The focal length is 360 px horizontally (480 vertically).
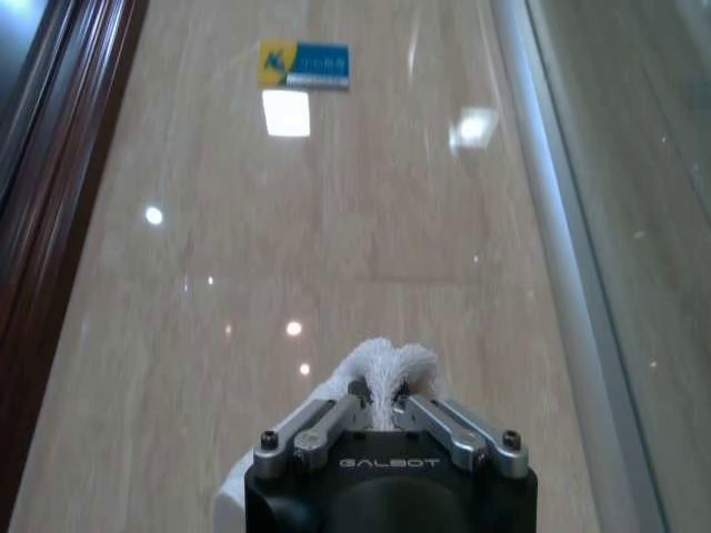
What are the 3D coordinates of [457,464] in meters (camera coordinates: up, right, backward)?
(-0.055, 0.038, -0.138)

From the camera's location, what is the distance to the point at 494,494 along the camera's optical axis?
131 millimetres

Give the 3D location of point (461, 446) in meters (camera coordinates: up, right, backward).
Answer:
(-0.050, 0.039, -0.138)

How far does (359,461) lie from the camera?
0.446ft

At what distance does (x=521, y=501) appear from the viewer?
0.131m

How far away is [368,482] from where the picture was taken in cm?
12.4

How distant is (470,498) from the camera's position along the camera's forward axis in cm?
12.6

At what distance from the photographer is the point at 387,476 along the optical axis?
0.128 meters

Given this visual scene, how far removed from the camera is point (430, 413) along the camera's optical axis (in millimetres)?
163

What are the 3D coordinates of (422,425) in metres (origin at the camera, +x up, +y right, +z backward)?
(-0.053, 0.029, -0.167)

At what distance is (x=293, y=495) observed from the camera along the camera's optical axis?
122 mm

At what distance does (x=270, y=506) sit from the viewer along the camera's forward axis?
0.120m
